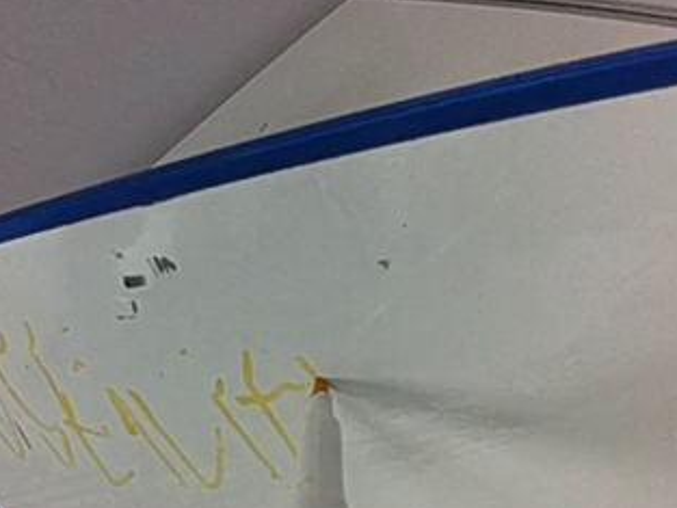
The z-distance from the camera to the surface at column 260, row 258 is 14.3 cm.
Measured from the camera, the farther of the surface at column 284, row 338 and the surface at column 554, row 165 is the surface at column 284, row 338.
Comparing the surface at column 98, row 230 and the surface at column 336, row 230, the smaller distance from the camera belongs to the surface at column 336, row 230.
